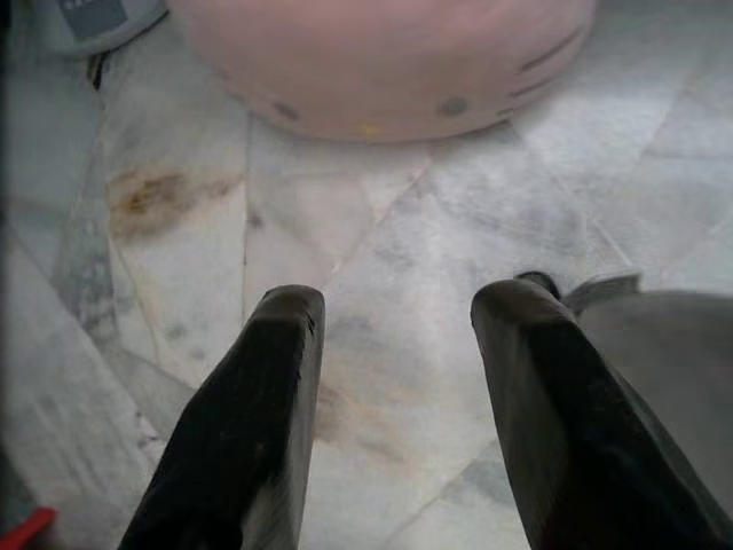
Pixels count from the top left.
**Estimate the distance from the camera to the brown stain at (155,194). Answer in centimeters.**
72.6 centimetres.

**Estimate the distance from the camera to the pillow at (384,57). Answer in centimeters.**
41.0 centimetres.

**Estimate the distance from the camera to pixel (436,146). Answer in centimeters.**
61.3 centimetres.

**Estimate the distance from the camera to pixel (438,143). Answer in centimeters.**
61.2 centimetres.

